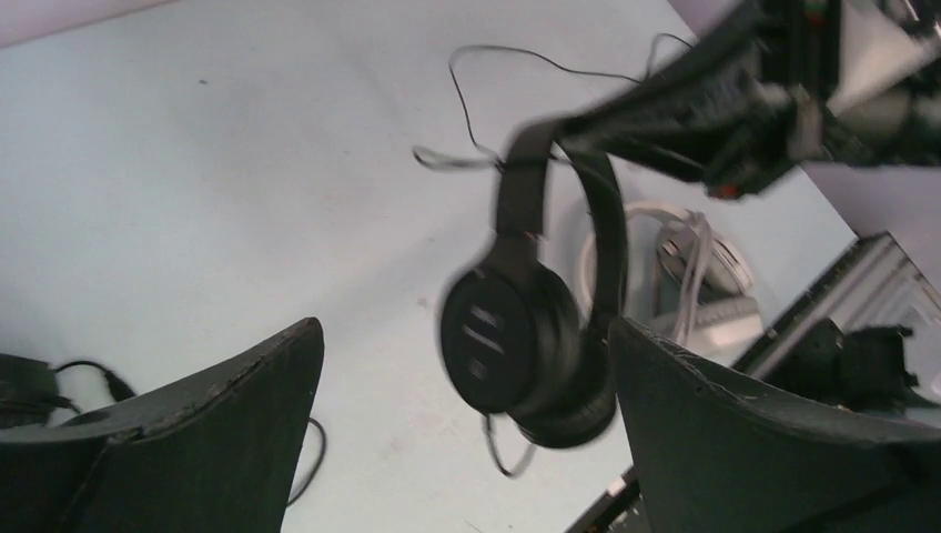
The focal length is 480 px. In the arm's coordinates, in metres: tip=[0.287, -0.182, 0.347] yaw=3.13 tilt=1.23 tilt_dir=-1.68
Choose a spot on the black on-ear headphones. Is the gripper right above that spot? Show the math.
Black on-ear headphones: pixel (527, 366)
Where the gripper would land: (384, 397)
Gap right in the picture ~ 0.035 m
Gap up in the picture ~ -0.007 m (measured parallel to the ground, though from here the point appears above the landing spot)
Picture right, in the arm's axes = (cos(yaw), sin(yaw)) = (cos(3.13), sin(3.13)) = (-1.000, 0.012)
Picture up, in the arm's axes = (-sin(yaw), cos(yaw)) = (-0.012, -1.000)
Move = gap right * picture right + gap up * picture up = 0.035 * (-1.000, 0.012) + (-0.007) * (-0.012, -1.000) = (-0.035, 0.007) m
Target = tip + move = (0.287, -0.182) + (-0.035, 0.007) = (0.252, -0.175) m
Length of the move = sqrt((-0.035)**2 + 0.007**2) = 0.036 m
Lined up (within 0.02 m)? 0.036 >= 0.02, so no
